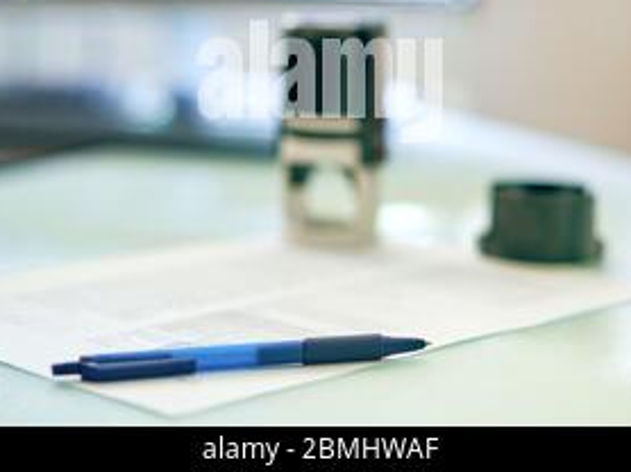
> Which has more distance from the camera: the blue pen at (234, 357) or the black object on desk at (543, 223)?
black object on desk
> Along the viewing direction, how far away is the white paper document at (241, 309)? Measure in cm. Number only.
82.0
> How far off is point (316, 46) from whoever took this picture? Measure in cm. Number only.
95.0
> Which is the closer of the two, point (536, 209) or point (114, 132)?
point (536, 209)
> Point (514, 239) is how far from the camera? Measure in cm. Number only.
93.7
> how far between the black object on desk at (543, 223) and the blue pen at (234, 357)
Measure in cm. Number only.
24.2
